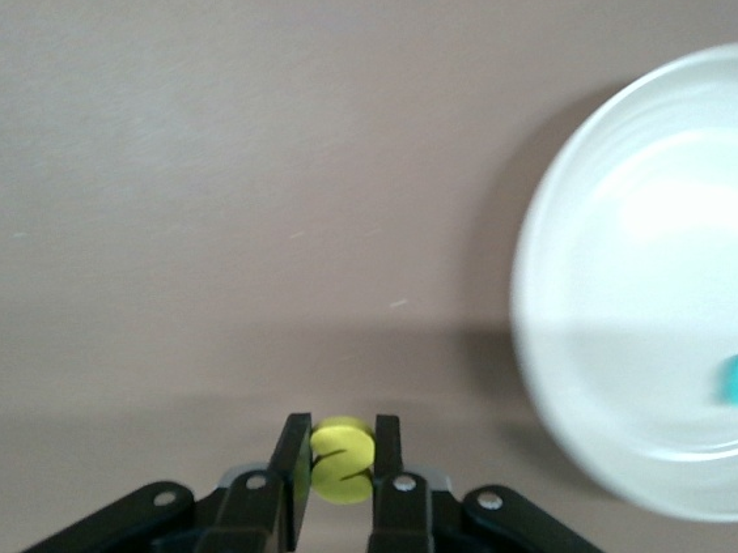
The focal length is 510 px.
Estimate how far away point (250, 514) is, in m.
0.107
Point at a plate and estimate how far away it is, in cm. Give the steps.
Location: (653, 272)
Edge pixels: (652, 72), (652, 509)
Apparent span = 509 - 72 = 437 px
Real span ≈ 18.0 cm
Distance from the camera = focal length × real span / apparent span = 510 × 18.0 / 437 = 21.0 cm
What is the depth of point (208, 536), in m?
0.094
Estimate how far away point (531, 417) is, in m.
0.229
